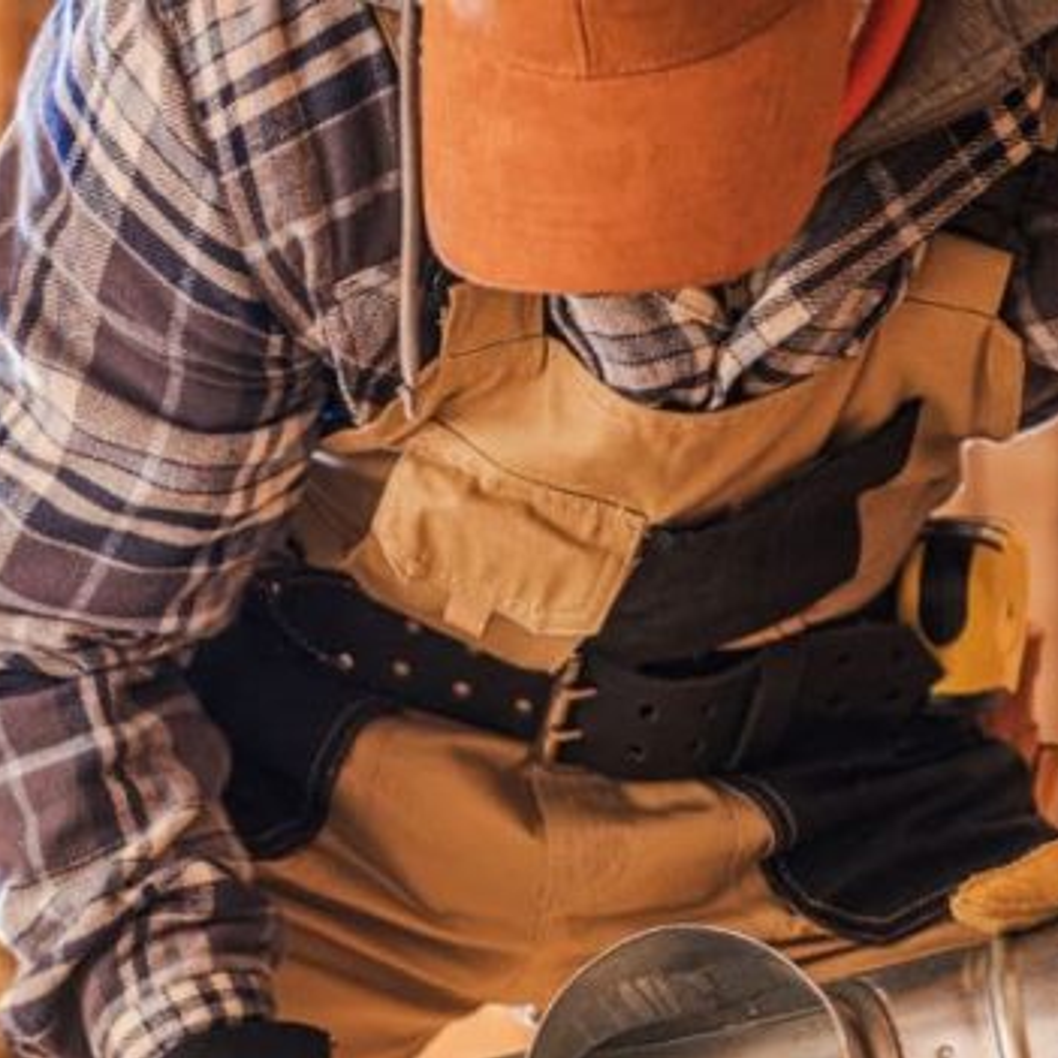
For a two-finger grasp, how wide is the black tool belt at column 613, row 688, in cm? 6 centimeters
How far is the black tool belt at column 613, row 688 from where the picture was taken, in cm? 228 centimeters
